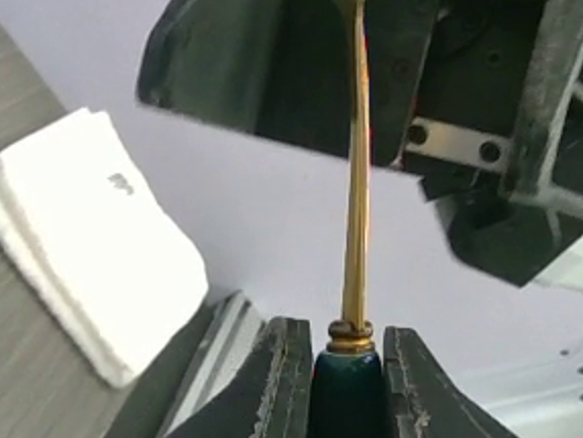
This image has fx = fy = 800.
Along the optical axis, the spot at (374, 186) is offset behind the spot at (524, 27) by 56.1 cm.
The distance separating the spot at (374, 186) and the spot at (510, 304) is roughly 18.8 cm.
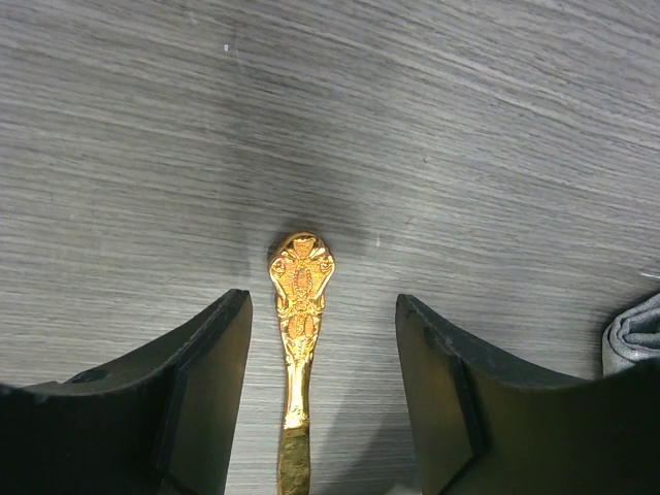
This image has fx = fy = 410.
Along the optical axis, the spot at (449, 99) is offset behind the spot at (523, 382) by 7.7 cm.
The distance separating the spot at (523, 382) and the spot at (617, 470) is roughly 2.5 cm.
